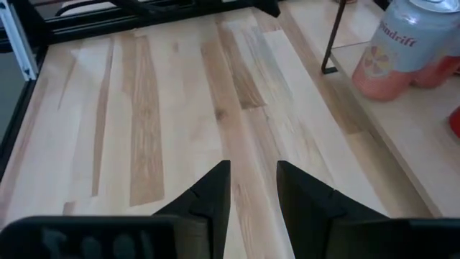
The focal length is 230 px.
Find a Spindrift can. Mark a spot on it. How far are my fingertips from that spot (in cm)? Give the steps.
Where the fingertips would meet: pixel (255, 170), depth ≈ 10.9 cm
Spindrift can: pixel (419, 21), depth ≈ 22.1 cm
Ahead = object depth − fingertip depth = 22.1 − 10.9 = 11.2 cm
Right of the fingertips ≈ 16.8 cm
Down from the fingertips ≈ -12.2 cm
Distance = √(ahead² + right² + down²) = √(11.2² + 16.8² + (-12.2)²) = 23.6 cm
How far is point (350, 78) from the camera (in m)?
0.34
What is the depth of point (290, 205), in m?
0.09
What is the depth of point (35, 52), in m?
0.49
